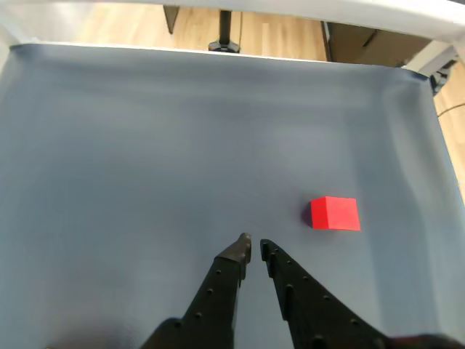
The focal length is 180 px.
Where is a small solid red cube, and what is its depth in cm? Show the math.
Position in the image: (336, 214)
Opposite edges: (335, 229), (336, 197)
Size in pixels = √((336 − 335)² + (229 − 197)²) = 32 px
Real size ≈ 3.3 cm
Depth = focal length × real size ÷ size in pixels = 180 × 3.3 ÷ 32 = 18.6 cm
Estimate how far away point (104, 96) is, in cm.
23.8
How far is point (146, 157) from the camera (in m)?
0.223
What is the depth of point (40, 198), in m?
0.206
